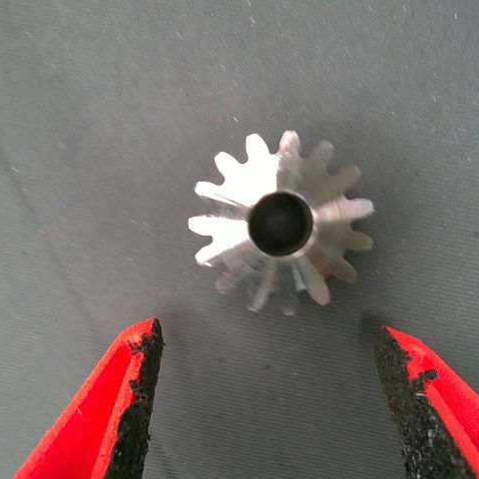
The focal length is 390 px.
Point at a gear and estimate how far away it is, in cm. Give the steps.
Position in the image: (278, 227)
Edges: (189, 220), (350, 224)
Apparent size = √((350 − 189)² + (224 − 220)²) = 161 px
True size ≈ 3.8 cm
Depth = focal length × true size / apparent size = 390 × 3.8 / 161 = 9.2 cm
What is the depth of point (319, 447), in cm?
11.9
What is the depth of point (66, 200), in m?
0.116
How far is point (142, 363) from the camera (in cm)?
8.0
